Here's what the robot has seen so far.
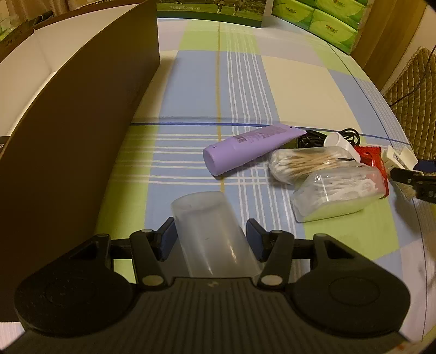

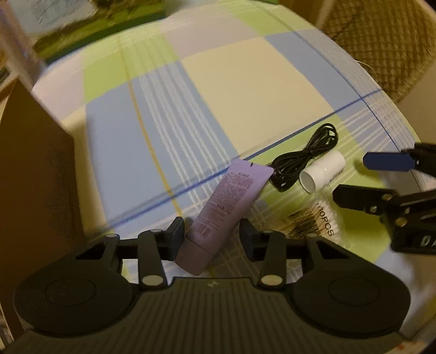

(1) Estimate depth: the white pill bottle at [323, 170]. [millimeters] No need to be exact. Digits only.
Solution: 164
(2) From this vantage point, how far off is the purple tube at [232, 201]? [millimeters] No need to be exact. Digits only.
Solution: 156
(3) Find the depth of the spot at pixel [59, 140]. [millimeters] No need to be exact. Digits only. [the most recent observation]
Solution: 171
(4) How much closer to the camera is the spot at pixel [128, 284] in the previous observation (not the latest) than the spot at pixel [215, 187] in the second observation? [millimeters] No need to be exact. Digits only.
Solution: 134
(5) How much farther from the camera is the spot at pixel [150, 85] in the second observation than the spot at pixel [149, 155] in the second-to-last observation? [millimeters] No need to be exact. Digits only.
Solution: 34
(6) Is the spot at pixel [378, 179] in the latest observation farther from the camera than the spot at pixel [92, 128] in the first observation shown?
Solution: Yes
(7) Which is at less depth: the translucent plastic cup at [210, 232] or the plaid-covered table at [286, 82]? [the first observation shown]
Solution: translucent plastic cup
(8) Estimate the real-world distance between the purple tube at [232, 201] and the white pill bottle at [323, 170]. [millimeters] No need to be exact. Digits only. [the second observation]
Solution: 89
